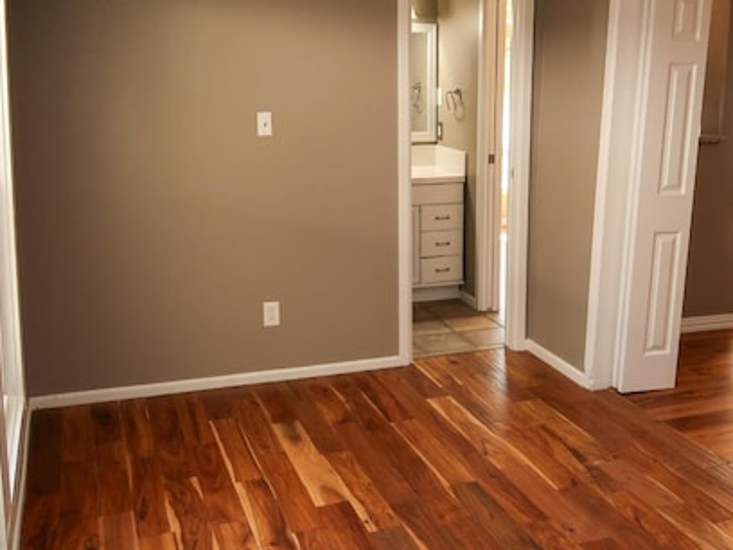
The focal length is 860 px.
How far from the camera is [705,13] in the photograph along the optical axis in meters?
3.79

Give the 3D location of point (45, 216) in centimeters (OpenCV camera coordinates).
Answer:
(-143, -26, 394)

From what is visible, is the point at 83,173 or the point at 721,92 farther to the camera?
the point at 721,92

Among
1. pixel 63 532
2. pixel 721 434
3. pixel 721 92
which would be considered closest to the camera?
pixel 63 532

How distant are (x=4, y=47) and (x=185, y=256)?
4.11 feet

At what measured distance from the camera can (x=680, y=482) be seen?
3.28m

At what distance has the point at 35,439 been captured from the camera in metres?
3.78

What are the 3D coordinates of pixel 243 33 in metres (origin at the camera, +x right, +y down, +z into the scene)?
(-0.57, -1.12, 4.00)

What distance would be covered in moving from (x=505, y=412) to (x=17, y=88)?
259cm

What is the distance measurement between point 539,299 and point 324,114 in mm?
1508

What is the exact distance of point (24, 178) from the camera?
12.7 feet

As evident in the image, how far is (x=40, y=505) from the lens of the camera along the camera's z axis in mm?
3216

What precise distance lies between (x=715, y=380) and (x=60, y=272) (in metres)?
3.24

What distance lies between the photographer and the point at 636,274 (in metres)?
3.98

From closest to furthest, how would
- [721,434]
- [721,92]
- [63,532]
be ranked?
1. [63,532]
2. [721,434]
3. [721,92]

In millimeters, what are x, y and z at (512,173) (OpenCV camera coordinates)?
(776, -537, 4517)

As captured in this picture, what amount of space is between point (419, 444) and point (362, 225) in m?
1.22

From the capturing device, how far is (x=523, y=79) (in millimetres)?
4375

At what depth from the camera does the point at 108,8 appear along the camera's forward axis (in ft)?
12.6

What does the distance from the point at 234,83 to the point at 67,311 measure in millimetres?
1301

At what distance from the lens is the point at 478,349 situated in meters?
4.80

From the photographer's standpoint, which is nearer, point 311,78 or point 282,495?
point 282,495

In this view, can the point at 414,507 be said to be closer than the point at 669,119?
Yes
